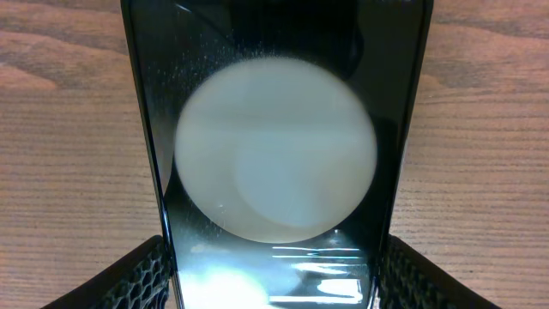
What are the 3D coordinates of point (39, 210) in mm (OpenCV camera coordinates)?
(-115, 27, 134)

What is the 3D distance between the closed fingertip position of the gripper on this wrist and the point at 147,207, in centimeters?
7.1

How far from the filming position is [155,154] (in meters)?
0.08

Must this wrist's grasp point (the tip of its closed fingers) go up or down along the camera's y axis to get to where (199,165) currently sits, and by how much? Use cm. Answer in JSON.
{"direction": "up", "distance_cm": 3.1}

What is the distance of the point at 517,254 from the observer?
0.438 feet

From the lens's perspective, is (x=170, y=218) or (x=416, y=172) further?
(x=416, y=172)

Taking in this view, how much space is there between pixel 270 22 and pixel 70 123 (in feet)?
0.34

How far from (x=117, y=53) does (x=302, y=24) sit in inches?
3.31

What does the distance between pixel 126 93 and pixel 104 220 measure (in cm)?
6.4

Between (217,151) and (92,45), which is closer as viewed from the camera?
(217,151)

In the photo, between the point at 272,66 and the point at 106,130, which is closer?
the point at 272,66

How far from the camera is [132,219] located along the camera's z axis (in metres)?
0.13

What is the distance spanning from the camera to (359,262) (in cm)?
9.1

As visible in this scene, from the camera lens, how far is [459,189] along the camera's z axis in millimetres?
125

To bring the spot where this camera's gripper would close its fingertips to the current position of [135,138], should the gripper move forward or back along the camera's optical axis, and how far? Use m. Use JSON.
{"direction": "forward", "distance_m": 0.027}

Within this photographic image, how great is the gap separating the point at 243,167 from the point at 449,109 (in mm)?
91

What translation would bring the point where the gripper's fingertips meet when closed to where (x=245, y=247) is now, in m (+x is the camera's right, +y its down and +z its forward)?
(-0.009, -0.004, -0.007)

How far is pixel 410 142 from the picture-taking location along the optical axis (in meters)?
0.12

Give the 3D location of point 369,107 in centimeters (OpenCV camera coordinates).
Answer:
(2.4, -1.2, 7.3)

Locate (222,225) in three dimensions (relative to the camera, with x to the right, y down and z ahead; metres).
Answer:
(-0.016, 0.022, 0.086)

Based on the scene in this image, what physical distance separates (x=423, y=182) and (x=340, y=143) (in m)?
0.07

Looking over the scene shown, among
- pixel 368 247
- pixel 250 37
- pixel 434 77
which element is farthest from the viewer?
pixel 434 77

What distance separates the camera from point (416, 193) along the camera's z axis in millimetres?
126

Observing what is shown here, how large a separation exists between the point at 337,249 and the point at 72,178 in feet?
0.40

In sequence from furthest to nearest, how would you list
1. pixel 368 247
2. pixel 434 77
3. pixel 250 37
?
pixel 434 77
pixel 368 247
pixel 250 37

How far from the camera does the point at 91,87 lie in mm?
116

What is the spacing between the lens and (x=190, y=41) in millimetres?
68
